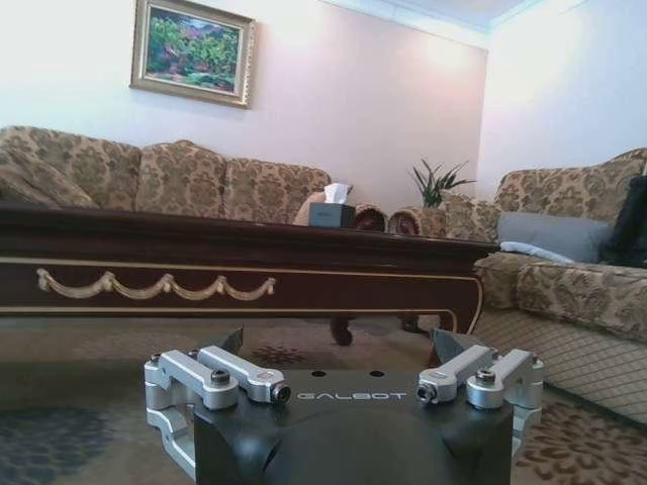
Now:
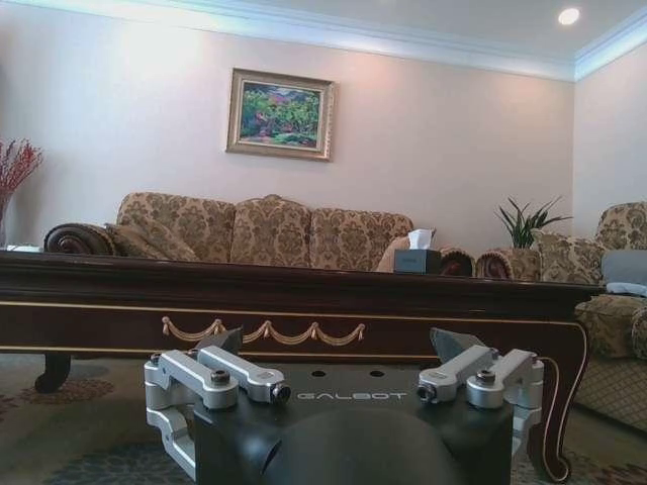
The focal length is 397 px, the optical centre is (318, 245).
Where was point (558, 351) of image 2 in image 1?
[457, 303]
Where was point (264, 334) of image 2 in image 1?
[165, 289]
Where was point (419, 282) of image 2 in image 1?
[332, 236]
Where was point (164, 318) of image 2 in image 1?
[40, 271]
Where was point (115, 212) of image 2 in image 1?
out of view
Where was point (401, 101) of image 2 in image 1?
[325, 50]
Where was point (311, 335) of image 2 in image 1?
[218, 290]
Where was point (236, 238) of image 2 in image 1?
[141, 186]
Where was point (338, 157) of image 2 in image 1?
[257, 104]
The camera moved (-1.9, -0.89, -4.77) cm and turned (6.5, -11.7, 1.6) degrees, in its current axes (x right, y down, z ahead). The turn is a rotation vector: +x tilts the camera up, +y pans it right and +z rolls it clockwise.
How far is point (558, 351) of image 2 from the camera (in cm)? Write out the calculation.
In image 1: (457, 303)
Lens distortion: small
With the camera's turn undone = (457, 303) rotated by (-6.5, 11.7, -1.6) degrees = (564, 353)
Parallax in x = 564 − 558 = 6 px, too small to triangulate
Estimated depth ≈ 102.1 cm
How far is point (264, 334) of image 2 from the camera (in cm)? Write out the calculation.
In image 1: (165, 289)
Lens distortion: small
With the camera's turn undone = (165, 289) rotated by (-6.5, 11.7, -1.6) degrees = (252, 335)
Parallax in x = 252 − 264 = -12 px
Pixels from centre = 252 − 318 = -66 px
Depth = (focal length × move right − pixels from centre × move ahead) ÷ parallax = (397 × (-1.9) − (-66) × (-4.77)) ÷ (-12) = (-754.3 − 314.82) ÷ (-12) = -1069.12 ÷ (-12) = 89.1 cm
